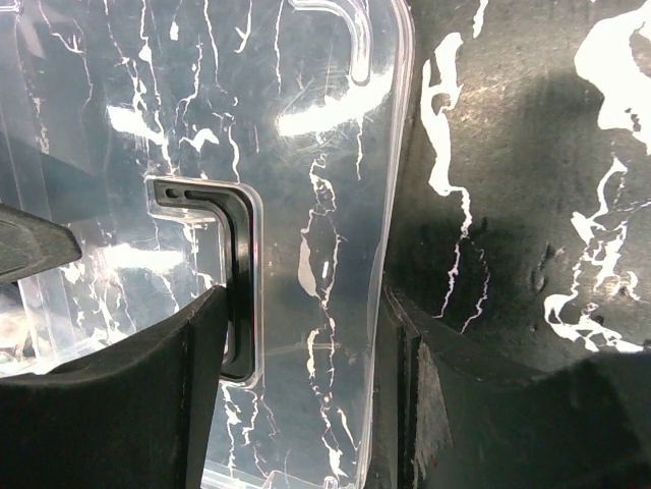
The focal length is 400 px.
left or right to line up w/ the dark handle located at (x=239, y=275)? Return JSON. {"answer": "left"}
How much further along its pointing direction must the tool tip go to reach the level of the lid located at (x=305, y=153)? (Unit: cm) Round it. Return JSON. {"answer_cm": 5}
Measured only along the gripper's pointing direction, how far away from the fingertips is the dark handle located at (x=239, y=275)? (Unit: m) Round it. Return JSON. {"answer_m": 0.03}
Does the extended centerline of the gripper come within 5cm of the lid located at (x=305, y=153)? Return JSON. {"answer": true}
